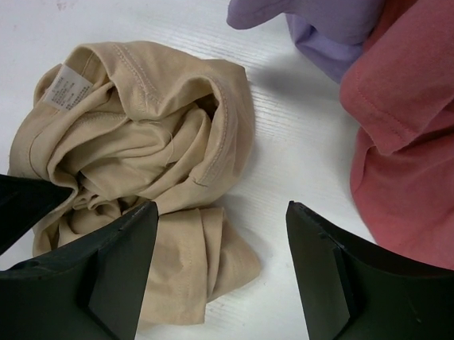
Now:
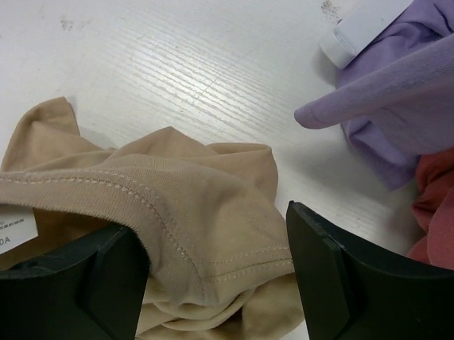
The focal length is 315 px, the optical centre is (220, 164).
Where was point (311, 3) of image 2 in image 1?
out of view
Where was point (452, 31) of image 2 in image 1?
out of view
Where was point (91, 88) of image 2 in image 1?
hidden
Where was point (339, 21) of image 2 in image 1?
out of view
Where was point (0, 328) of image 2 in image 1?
on the gripper
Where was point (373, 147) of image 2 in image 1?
[319, 49]
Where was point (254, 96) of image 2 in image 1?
[214, 30]
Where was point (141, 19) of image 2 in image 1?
out of view
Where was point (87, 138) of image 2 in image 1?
hidden
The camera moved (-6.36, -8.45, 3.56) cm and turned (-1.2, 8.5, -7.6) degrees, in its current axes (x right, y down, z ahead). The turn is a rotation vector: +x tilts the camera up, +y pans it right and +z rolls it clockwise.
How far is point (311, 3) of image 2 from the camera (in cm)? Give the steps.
Same point in image 1: out of view, so can't triangulate
Depth by eye ≈ 27.7 cm
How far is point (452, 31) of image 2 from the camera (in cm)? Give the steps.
Same point in image 1: out of view, so can't triangulate
Depth by eye ≈ 25.4 cm
